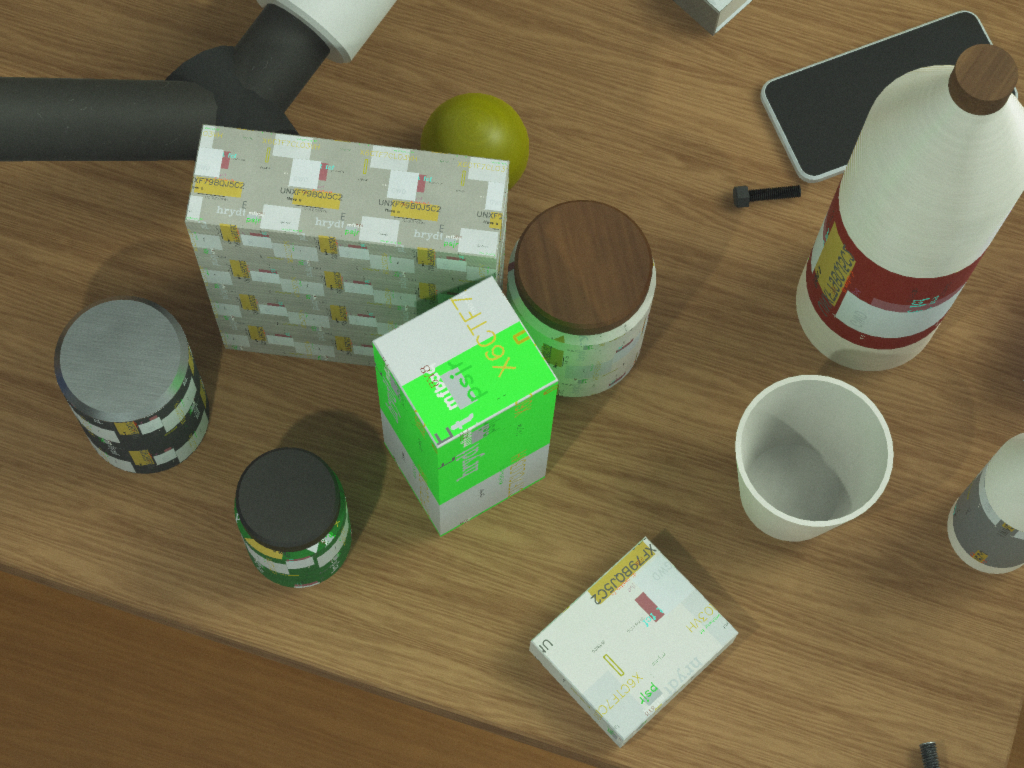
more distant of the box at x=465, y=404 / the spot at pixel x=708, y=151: the spot at pixel x=708, y=151
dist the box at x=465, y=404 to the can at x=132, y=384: 0.20 metres
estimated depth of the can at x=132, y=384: 1.15 metres
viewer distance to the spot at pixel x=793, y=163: 1.32 metres
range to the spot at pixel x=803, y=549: 1.24 metres
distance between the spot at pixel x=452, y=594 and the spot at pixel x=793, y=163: 0.35 metres
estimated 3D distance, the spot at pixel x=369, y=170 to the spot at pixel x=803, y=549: 0.35 metres
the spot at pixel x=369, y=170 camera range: 1.10 metres
